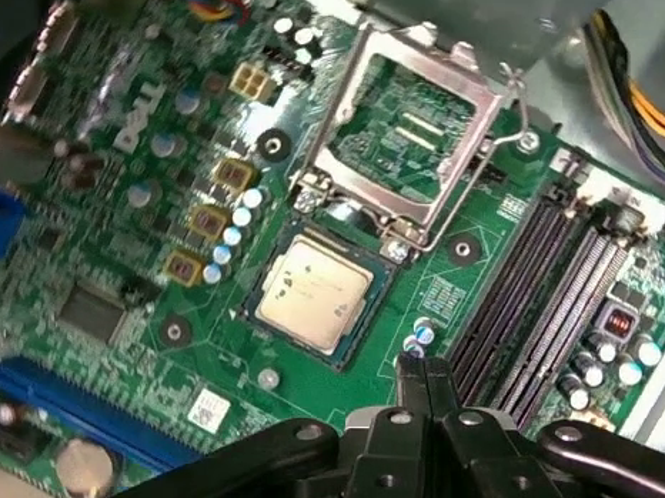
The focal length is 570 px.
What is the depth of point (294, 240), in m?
0.194
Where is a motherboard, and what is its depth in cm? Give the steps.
Position in the image: (290, 197)
Edges: (24, 185), (636, 399)
Size in pixels = sqrt((636 - 24)**2 + (399 - 185)**2) = 648 px
Physical size ~ 23.1 cm
Depth = focal length * physical size / size in pixels = 570 * 23.1 / 648 = 20.3 cm
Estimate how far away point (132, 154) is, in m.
0.199
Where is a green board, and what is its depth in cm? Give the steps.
Position in the image: (153, 375)
Edges: (140, 418), (350, 27)
Size in pixels = sqrt((350 - 140)**2 + (418 - 27)**2) = 444 px
Physical size ~ 15.9 cm
Depth = focal length * physical size / size in pixels = 570 * 15.9 / 444 = 20.4 cm
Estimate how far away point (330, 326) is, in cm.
19.4
